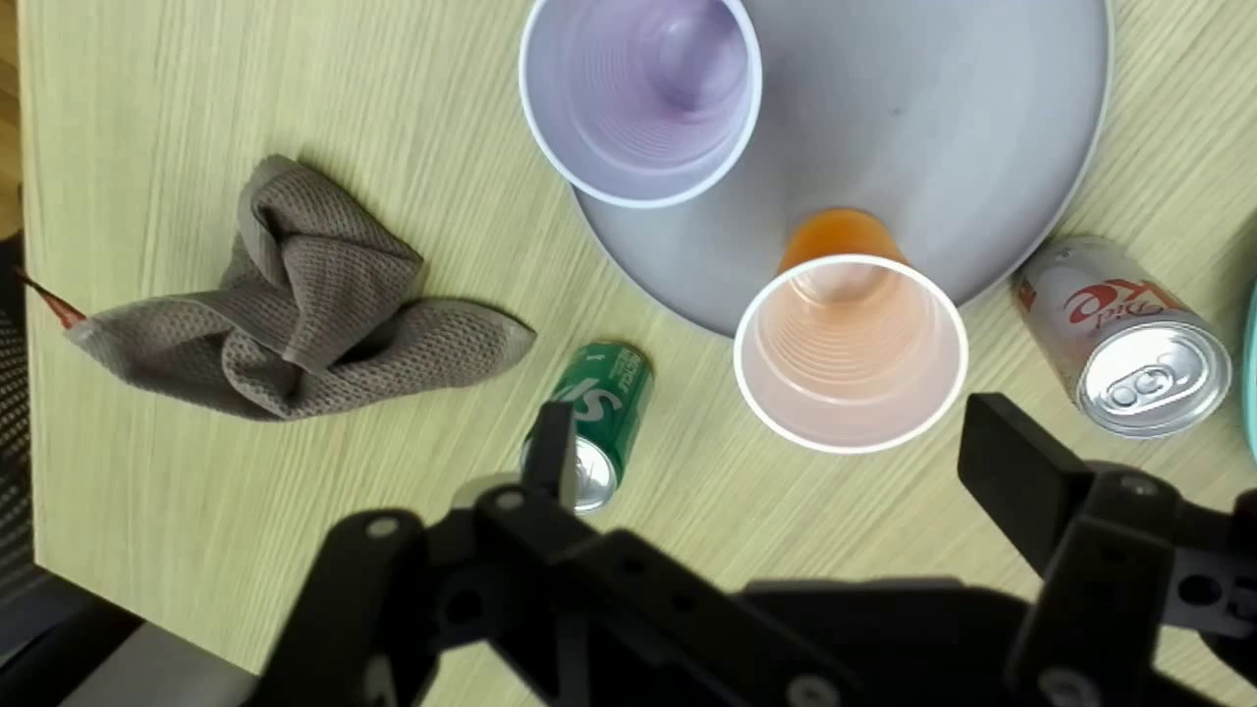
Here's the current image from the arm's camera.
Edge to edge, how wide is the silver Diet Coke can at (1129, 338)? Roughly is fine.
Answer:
2 inches.
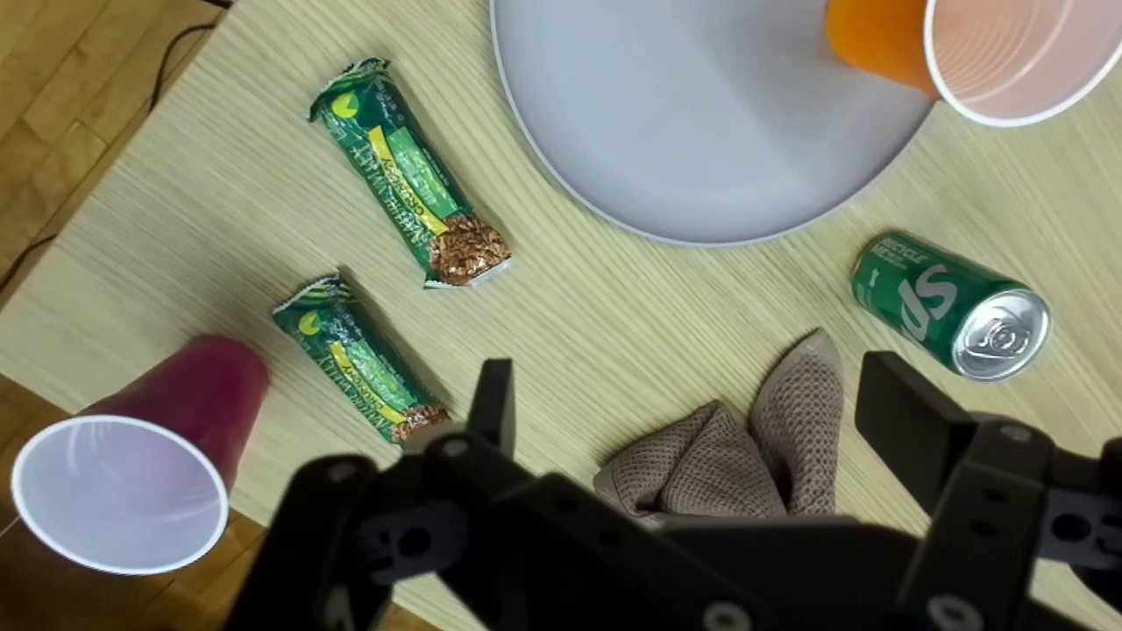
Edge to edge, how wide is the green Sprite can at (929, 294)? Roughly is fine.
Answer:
2 inches.
